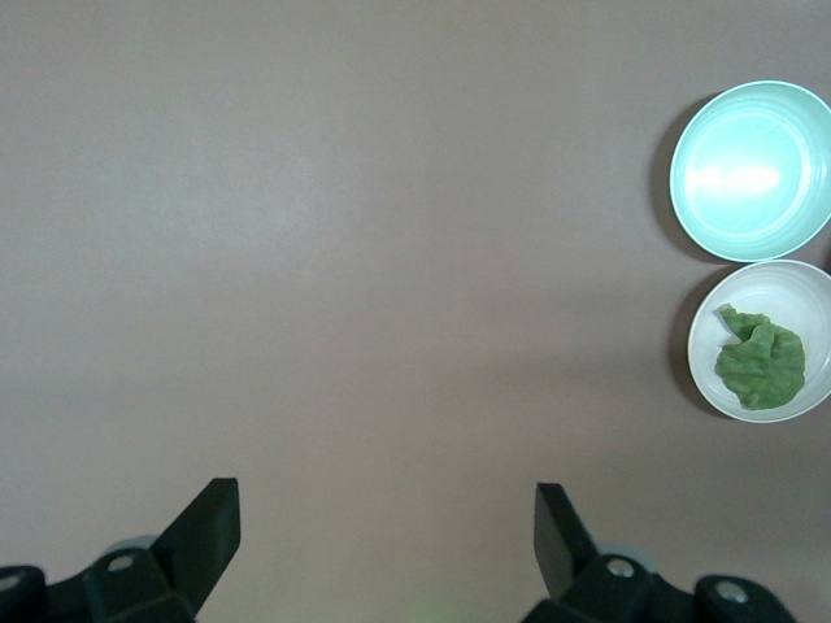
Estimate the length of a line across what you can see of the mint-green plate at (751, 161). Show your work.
True span ≈ 19.8 cm
Edges: (750, 83), (750, 261)
Apparent span = 261 - 83 = 178 px
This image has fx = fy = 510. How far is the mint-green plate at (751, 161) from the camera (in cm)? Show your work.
Distance = focal length · true span / apparent span = 510 · 19.8 / 178 = 56.7 cm
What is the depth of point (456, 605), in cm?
67.8
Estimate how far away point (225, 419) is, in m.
0.639
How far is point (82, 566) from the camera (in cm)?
67.2
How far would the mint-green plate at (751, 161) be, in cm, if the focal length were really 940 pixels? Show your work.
Distance = focal length · true span / apparent span = 940 · 19.8 / 178 = 104.6 cm
